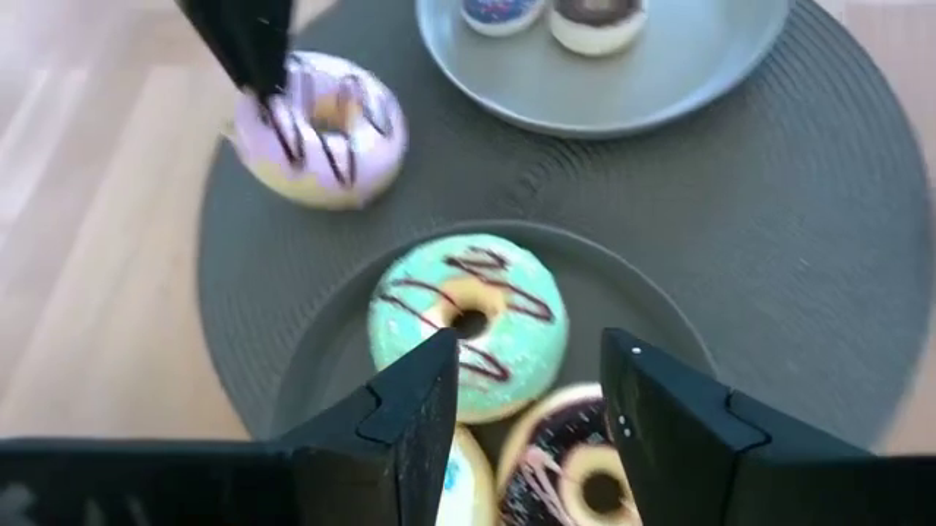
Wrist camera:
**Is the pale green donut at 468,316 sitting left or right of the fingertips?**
Left

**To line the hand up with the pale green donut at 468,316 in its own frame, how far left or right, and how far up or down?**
1.2 centimetres left / 3.5 centimetres down

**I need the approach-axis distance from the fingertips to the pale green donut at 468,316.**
9.1 centimetres

